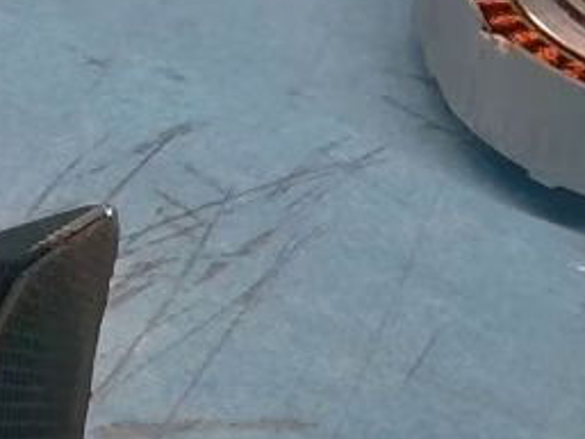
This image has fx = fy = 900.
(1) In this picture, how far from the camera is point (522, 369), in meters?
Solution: Roughly 0.161 m
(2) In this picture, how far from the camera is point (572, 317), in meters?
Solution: Roughly 0.169 m
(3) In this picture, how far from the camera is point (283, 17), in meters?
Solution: Roughly 0.211 m
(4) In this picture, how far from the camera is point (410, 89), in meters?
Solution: Roughly 0.201 m
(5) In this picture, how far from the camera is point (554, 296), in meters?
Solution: Roughly 0.171 m
